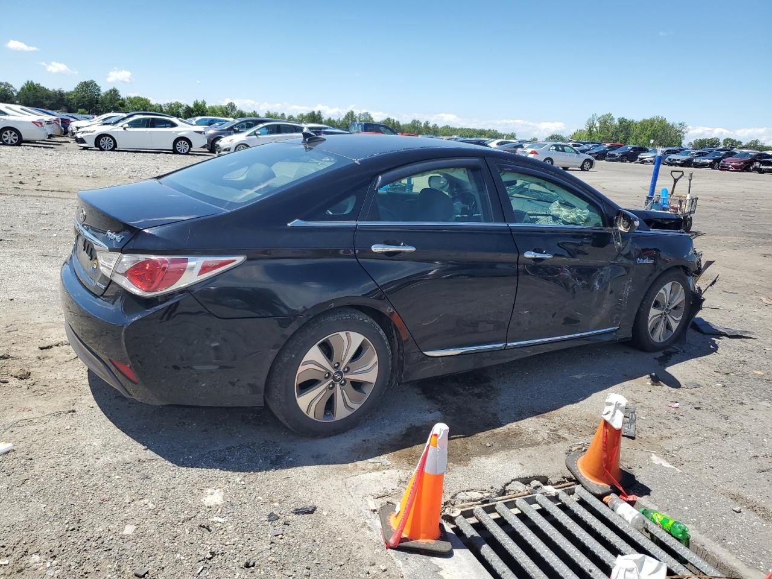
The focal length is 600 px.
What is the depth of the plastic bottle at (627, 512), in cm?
311.9
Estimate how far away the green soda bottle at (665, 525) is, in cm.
301.0
